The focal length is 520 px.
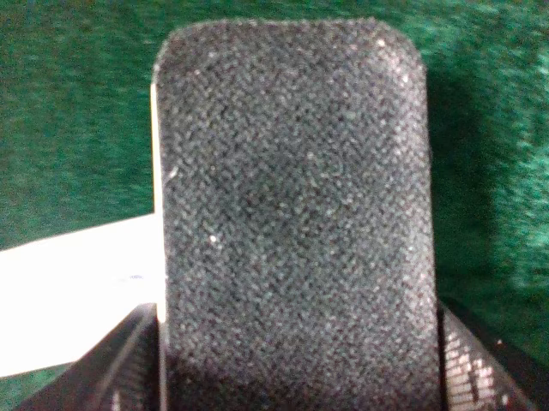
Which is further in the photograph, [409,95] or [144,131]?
[144,131]

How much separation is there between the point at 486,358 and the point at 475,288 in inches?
3.19

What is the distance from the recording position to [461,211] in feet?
0.510

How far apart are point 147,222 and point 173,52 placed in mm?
76

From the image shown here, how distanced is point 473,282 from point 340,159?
86mm

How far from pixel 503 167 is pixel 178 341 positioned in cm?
10.9

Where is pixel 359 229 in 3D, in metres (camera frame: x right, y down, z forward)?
(0.015, 0.004, 0.094)

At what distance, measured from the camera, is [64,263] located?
16.0 centimetres

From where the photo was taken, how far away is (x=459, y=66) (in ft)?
0.498

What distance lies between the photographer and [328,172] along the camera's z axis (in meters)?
0.093

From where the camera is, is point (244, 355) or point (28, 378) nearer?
point (244, 355)

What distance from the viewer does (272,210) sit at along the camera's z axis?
3.66 inches

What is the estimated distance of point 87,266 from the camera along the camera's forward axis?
16.0 cm

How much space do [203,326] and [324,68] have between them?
5.1 cm

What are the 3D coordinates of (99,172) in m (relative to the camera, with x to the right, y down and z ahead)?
(-0.054, -0.010, 0.160)

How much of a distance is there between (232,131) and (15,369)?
0.123 metres

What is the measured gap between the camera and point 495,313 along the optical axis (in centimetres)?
15.8

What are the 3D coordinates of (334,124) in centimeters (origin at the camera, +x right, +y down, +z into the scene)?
(1.0, -1.4, 9.3)

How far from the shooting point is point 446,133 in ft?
0.504

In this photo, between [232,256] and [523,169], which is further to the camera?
[523,169]

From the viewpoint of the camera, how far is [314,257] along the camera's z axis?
94 mm
